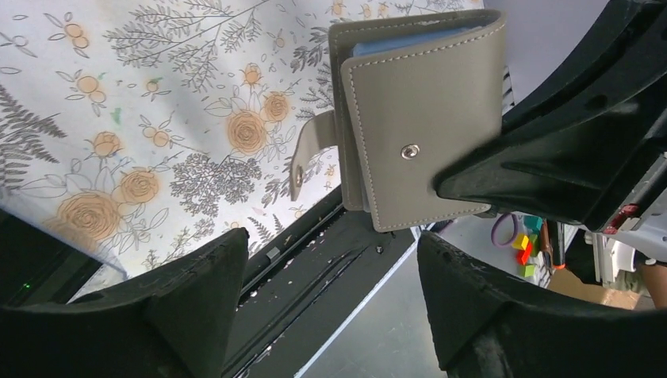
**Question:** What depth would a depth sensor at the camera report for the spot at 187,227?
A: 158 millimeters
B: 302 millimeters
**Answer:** B: 302 millimeters

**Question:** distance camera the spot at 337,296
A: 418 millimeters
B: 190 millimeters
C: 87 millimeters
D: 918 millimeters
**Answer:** A: 418 millimeters

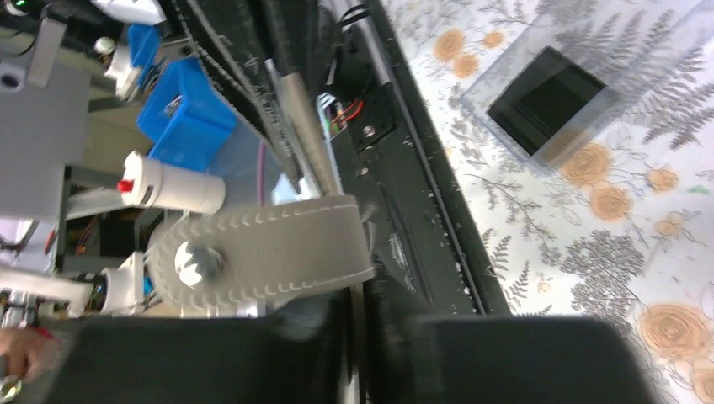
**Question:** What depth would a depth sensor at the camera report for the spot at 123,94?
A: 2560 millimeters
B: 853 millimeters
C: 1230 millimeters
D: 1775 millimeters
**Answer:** C: 1230 millimeters

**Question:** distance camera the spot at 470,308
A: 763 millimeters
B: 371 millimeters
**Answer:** B: 371 millimeters

